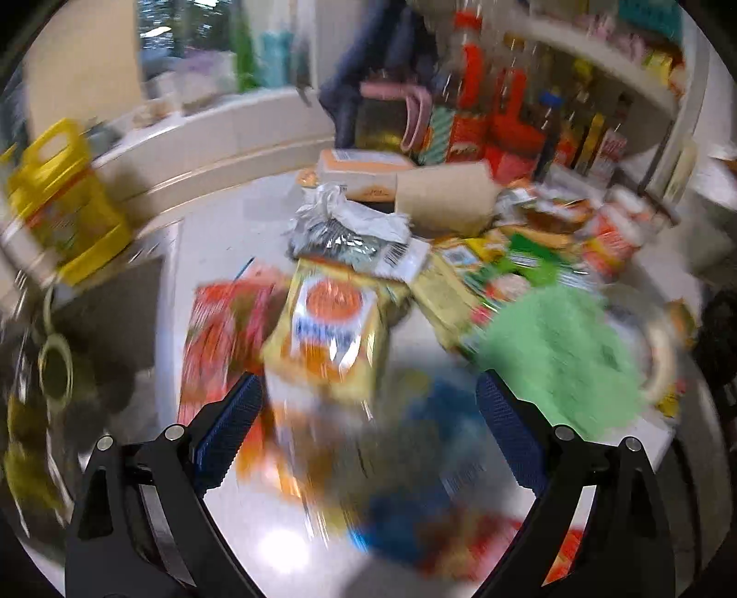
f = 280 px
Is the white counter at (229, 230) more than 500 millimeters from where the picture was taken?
No.
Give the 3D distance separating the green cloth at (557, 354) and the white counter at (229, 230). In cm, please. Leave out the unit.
35.6
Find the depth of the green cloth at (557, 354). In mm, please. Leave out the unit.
165
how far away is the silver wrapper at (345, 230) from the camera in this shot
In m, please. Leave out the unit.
0.249
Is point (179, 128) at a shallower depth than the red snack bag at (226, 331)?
No.
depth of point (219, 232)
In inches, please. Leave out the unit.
12.0
